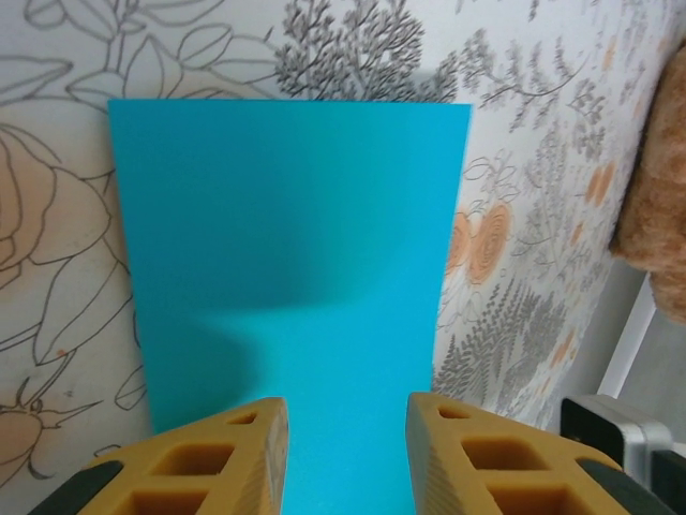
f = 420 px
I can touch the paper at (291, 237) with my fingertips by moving 1.1 centimeters to the left, 4.0 centimeters up and 0.7 centimeters forward.
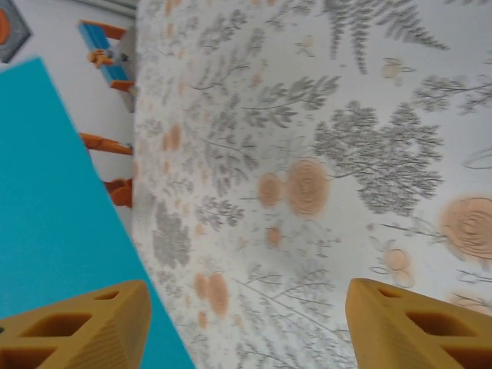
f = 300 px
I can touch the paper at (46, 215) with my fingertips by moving 8.8 centimeters to the left, 0.2 centimeters up and 4.2 centimeters forward.
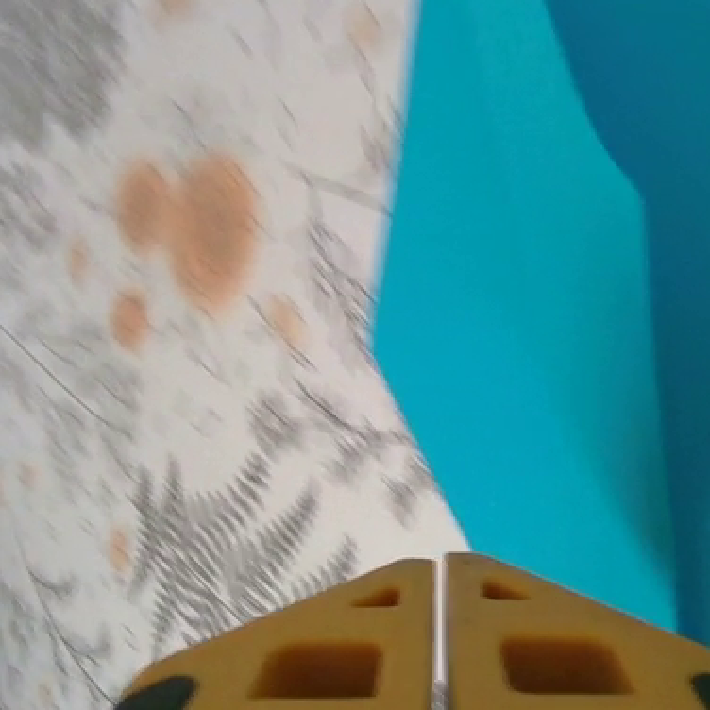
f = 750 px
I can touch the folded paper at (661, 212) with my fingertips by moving 3.9 centimeters to the right, 3.2 centimeters up and 5.7 centimeters forward.
